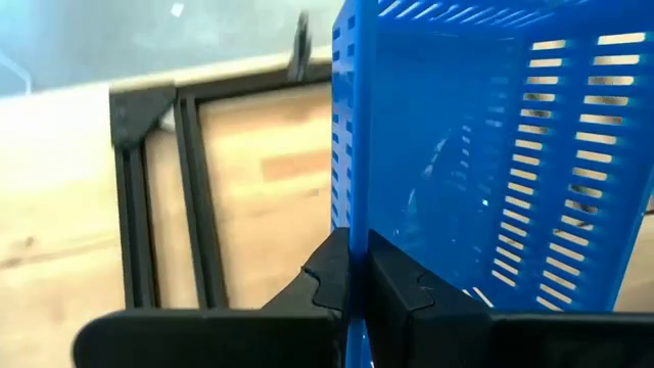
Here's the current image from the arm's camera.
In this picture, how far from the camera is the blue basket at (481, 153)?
Somewhere near 189 millimeters.
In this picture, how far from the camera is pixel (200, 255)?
Somewhere near 287 millimeters.
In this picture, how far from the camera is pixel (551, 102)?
Somewhere near 174 millimeters.
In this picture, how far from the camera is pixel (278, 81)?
Somewhere near 342 millimeters.
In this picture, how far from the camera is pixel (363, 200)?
Somewhere near 88 millimeters.
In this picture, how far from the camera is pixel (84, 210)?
Somewhere near 300 millimeters.
